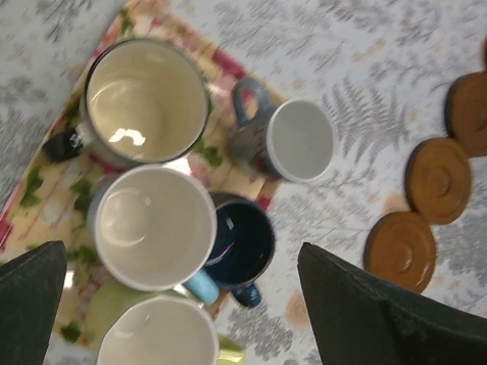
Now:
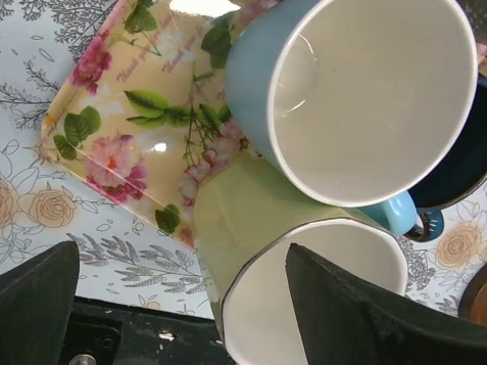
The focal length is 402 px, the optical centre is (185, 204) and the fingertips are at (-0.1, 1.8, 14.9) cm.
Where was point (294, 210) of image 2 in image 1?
[132, 299]
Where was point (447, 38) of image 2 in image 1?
[190, 189]
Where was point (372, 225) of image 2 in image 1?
[178, 298]
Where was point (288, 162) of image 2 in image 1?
[120, 271]
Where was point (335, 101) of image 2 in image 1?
[160, 229]
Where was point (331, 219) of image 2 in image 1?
[148, 299]
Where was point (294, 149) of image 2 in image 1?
[126, 263]
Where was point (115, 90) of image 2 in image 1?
[18, 246]
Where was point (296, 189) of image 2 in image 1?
[127, 286]
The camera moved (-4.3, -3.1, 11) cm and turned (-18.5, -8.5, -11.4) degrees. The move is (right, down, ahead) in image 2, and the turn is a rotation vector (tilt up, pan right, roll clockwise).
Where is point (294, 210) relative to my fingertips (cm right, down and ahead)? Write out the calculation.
In image 1: (132, 299)
Lens distortion: small
Without the rotation = (132, 299) rotated by (18.5, 8.5, 11.4) degrees = (188, 162)
Parallax in x = 188 - 294 = -106 px
Pixels from centre = 188 - 185 = 3 px
Depth = (focal length · move right - pixels from centre · move ahead) / parallax = (402 · (-4.3) - 3 · 11) / (-106) = (-1728.6 - 33) / (-106) = -1761.6 / (-106) = 16.6 cm
Right of the camera = (x - centre x) · depth / focal length = (294 - 185) · 16.6 / 402 = 4.5 cm
Down from the camera = (y - centre y) · depth / focal length = (210 - 204) · 16.6 / 402 = 0.2 cm
Offset = (right, down, depth) - fingertips = (4.5, 0.2, 16.6) - (-0.1, 1.8, 14.9) = (4.6, -1.6, 1.7) cm
Is that point where the fingertips would close? no
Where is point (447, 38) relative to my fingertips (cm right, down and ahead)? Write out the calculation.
In image 1: (190, 189)
Lens distortion: small
Without the rotation = (190, 189) rotated by (18.5, 8.5, 11.4) degrees = (270, 60)
Parallax in x = 270 - 447 = -177 px
Pixels from centre = 270 - 185 = 85 px
Depth = (focal length · move right - pixels from centre · move ahead) / parallax = (402 · (-4.3) - 85 · 11) / (-177) = (-1728.6 - 935) / (-177) = -2663.6 / (-177) = 15.0 cm
Right of the camera ≈ 9.9 cm
Down from the camera ≈ -6.3 cm
Offset = (right, down, depth) - fingertips = (9.9, -6.3, 15.0) - (-0.1, 1.8, 14.9) = (10.0, -8.1, 0.1) cm
Is that point where the fingertips would close? no
